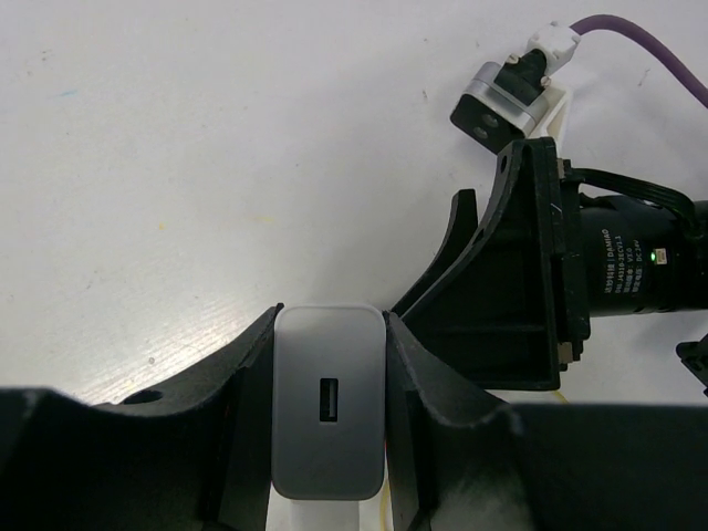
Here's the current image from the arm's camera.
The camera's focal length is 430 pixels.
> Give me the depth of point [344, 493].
About 4.6 in.
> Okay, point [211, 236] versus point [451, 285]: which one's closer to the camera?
Point [451, 285] sits closer.
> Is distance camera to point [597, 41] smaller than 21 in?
Yep.
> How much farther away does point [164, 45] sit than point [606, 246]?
About 4.8 in.
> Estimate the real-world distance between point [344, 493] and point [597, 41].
About 15.2 in apart.
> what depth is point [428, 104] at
Its depth is about 12.8 in.
